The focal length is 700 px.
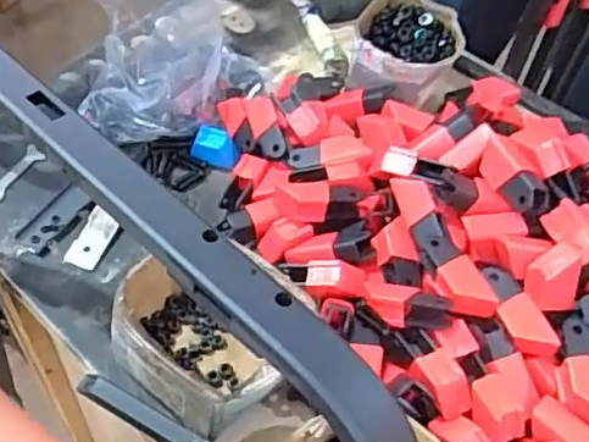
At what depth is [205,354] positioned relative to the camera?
2.162 feet

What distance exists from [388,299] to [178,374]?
0.665 ft

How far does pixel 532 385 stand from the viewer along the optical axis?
0.618m

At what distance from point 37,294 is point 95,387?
13.5 cm

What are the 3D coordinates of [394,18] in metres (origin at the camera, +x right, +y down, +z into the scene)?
(0.107, -0.231, 0.883)

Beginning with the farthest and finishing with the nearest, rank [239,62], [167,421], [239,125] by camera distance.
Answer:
[239,62] > [239,125] > [167,421]

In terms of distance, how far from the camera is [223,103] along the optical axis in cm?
83.0

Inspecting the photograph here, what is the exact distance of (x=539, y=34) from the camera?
905mm

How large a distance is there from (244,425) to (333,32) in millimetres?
534

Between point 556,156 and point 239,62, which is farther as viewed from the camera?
point 239,62

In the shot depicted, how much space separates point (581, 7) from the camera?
94.4 centimetres

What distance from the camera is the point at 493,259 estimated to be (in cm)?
67.8

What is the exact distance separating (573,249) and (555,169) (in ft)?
0.314

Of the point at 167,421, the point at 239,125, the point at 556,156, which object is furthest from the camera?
the point at 239,125

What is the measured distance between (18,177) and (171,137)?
0.592 feet

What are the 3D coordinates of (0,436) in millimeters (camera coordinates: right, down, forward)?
(-151, 110, 333)

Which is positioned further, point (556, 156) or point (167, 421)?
point (556, 156)

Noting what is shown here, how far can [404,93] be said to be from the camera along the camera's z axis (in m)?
0.846

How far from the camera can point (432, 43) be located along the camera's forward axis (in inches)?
34.55

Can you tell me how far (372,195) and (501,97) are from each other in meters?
0.220

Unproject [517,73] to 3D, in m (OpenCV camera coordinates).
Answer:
(0.265, -0.177, 0.960)

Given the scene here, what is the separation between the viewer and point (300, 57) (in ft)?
3.038
